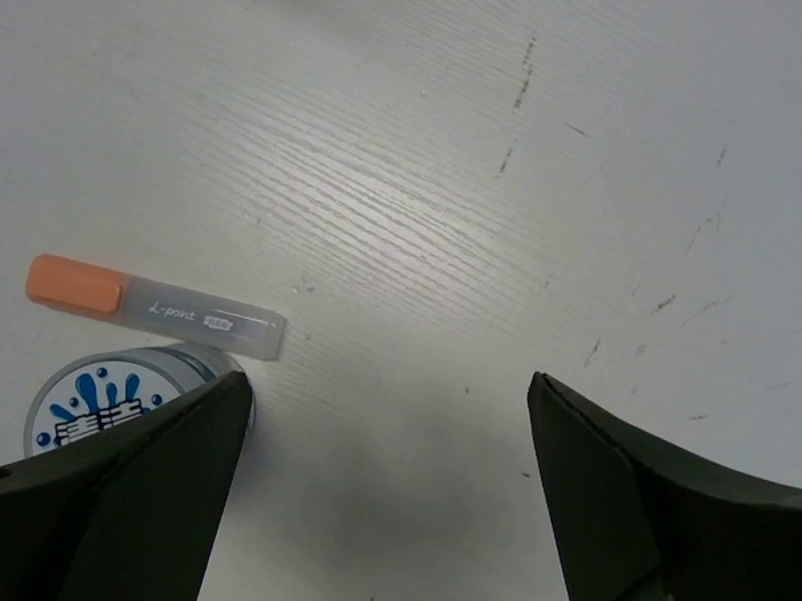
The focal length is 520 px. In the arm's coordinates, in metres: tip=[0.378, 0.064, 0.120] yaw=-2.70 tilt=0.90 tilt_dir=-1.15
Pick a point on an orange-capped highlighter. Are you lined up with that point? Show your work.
Orange-capped highlighter: at (68, 285)
Where the gripper would land if it went straight down: (389, 364)
Offset right in the image ≈ -0.146 m
Offset up in the image ≈ 0.035 m
Image right, in the arm's axes = (cos(yaw), sin(yaw)) = (cos(-2.70), sin(-2.70)) = (-0.904, -0.427)
Image up, in the arm's axes = (-sin(yaw), cos(yaw)) = (0.427, -0.904)
Move = offset right × image right + offset up × image up = -0.146 × (-0.904, -0.427) + 0.035 × (0.427, -0.904) = (0.147, 0.031) m
Target = tip + move = (0.378, 0.064) + (0.147, 0.031) = (0.525, 0.095) m
Length of the move = √(0.147² + 0.031²) = 0.150 m
Lined up (within 0.02 m)? 0.150 ≥ 0.02, so no
